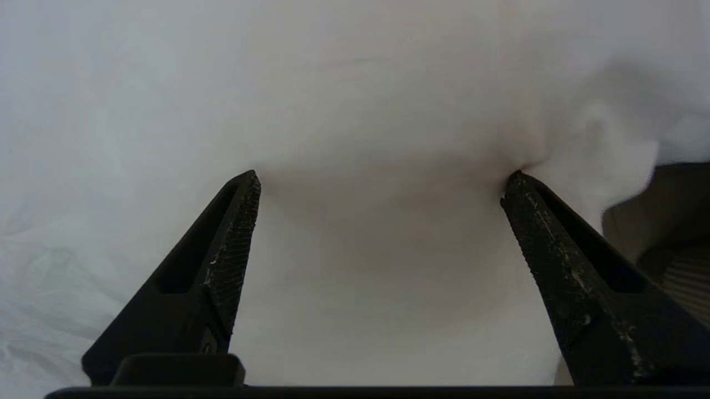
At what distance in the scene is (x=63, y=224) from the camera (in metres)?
0.17

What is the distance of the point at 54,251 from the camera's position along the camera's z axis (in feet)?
0.59

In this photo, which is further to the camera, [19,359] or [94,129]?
[19,359]

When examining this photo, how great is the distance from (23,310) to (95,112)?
127 millimetres

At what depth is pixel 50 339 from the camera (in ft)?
0.67

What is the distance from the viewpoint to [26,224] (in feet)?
0.57

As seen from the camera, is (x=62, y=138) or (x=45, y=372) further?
(x=45, y=372)

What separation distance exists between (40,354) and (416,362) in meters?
0.22

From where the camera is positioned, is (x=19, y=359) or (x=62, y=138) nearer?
(x=62, y=138)

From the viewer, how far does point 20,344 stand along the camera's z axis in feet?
0.68

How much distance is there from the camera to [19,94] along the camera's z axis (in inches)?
5.68

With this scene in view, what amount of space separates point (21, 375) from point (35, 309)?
0.192ft

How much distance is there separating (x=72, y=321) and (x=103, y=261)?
0.151 feet

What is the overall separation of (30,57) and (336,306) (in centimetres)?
16.7

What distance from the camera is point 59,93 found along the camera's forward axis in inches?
5.72

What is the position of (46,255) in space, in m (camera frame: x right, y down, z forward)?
(-0.157, 0.027, 0.181)

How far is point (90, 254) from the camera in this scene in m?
0.18

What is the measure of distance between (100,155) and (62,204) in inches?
1.38

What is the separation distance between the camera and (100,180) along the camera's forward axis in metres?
0.17

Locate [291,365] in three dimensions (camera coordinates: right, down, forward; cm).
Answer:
(-3.7, 9.4, 20.5)

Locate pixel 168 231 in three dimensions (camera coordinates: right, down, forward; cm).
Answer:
(-9.0, 1.4, 17.2)
